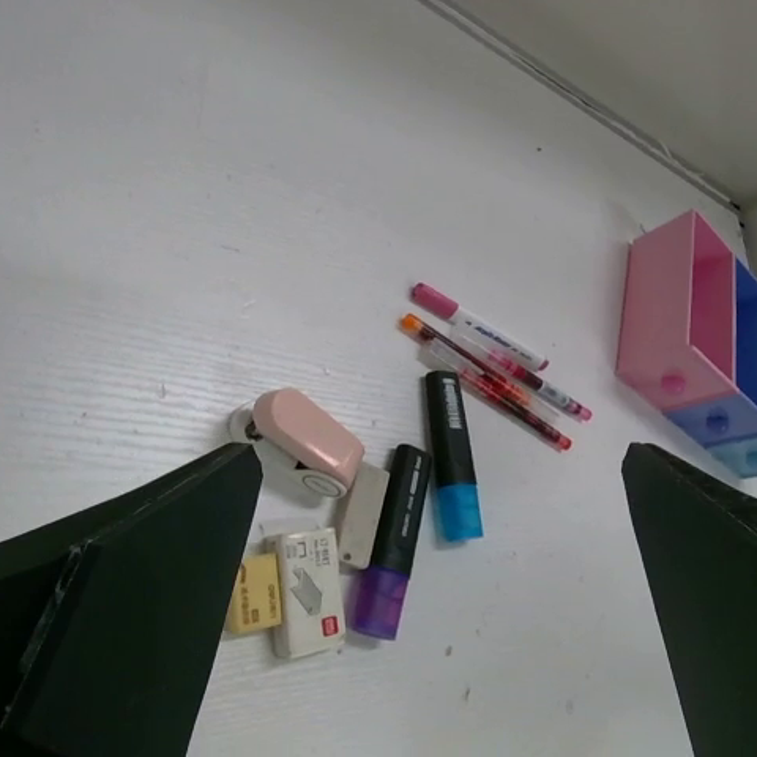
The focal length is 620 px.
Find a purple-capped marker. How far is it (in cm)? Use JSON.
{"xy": [388, 544], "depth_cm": 32.3}
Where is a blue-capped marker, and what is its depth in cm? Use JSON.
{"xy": [454, 458], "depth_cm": 36.5}
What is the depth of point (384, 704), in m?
0.311
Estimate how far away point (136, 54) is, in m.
0.317
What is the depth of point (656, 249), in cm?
57.7
